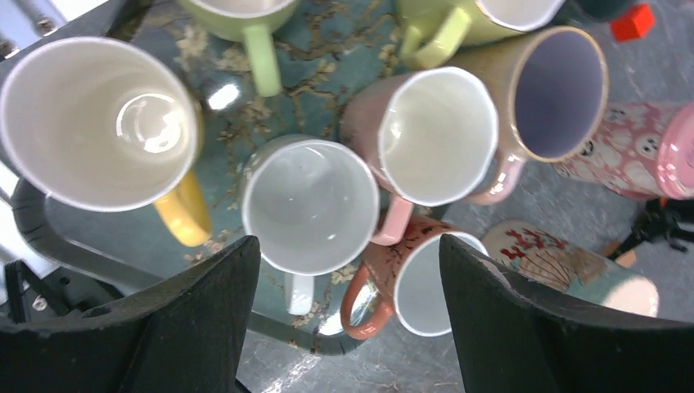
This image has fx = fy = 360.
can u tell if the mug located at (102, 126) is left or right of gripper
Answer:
Left
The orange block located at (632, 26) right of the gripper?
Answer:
Yes
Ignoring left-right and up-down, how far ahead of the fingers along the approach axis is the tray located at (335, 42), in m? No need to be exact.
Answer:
~0.20 metres
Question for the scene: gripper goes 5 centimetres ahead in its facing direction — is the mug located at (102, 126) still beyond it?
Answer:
Yes
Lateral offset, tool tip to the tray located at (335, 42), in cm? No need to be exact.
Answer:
1 centimetre to the left
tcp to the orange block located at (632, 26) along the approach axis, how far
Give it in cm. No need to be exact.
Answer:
~29 centimetres
